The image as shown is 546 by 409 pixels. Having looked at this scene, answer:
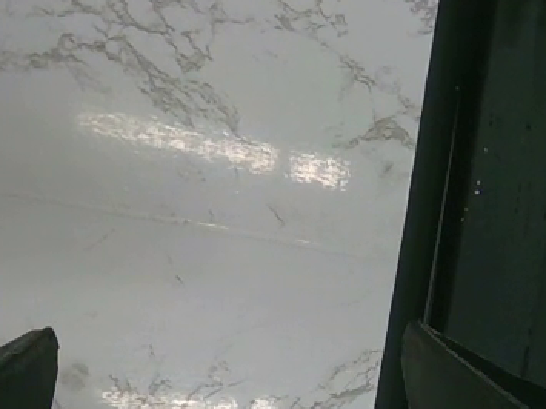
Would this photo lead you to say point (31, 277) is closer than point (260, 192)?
Yes

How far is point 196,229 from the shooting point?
0.981 ft

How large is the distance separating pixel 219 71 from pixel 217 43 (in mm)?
14

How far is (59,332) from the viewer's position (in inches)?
10.61

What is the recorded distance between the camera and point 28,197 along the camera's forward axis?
26.7 cm

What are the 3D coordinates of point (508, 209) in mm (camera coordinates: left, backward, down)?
(-142, -377, 4)

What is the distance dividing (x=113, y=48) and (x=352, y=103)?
0.130 meters

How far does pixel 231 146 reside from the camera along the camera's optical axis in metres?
0.308

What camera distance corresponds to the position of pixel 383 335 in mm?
342

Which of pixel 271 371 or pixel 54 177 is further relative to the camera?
pixel 271 371

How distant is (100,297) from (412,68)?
21.4cm

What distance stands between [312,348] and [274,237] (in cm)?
6.4

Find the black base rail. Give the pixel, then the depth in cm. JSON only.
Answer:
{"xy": [517, 202], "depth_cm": 38.0}

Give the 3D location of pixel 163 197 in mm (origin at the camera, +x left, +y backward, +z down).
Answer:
(53, -293, -3)

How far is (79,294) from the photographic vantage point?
27.4 cm

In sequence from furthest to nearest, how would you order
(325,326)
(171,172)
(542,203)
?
(542,203) > (325,326) > (171,172)

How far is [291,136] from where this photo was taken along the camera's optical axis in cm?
32.2

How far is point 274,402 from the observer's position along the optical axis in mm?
313
